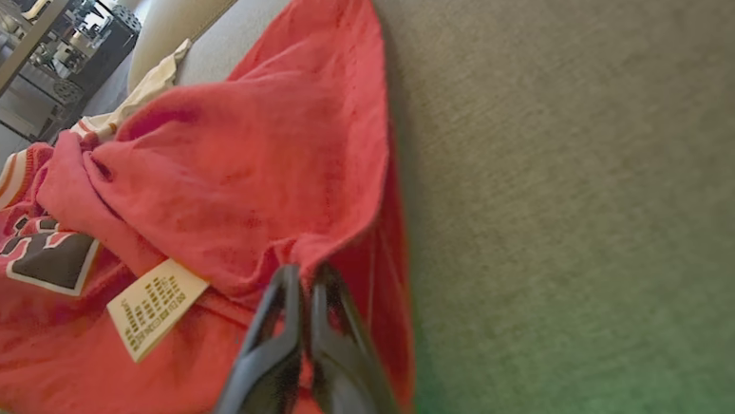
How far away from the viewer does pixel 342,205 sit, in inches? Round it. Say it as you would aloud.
five inches
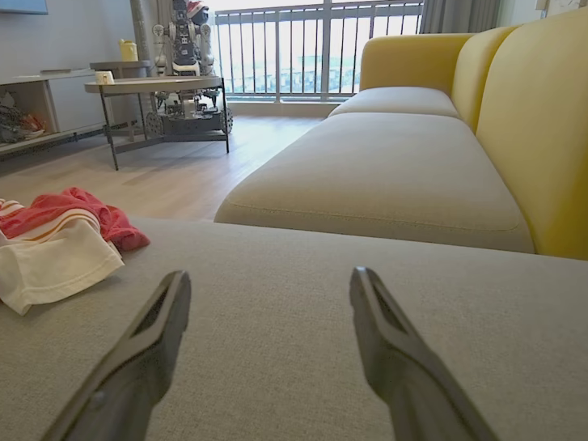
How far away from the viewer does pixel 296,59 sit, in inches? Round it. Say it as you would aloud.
one hundred fifty-nine inches
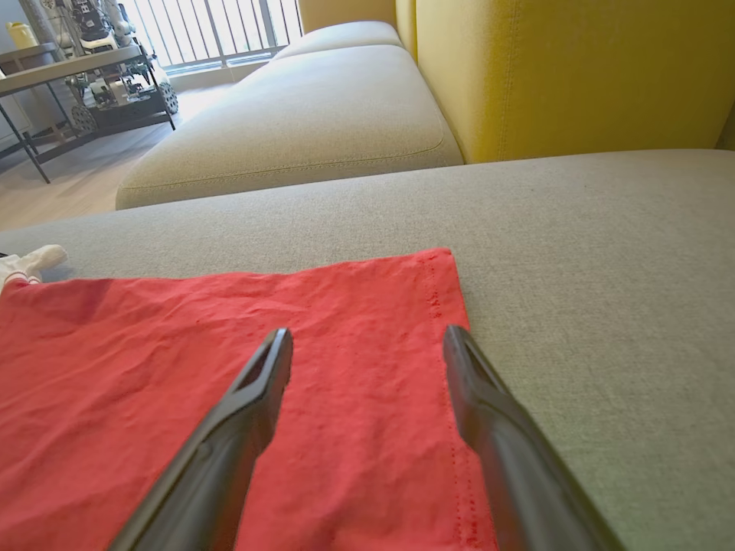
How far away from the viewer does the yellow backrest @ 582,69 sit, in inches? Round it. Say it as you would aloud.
eighteen inches
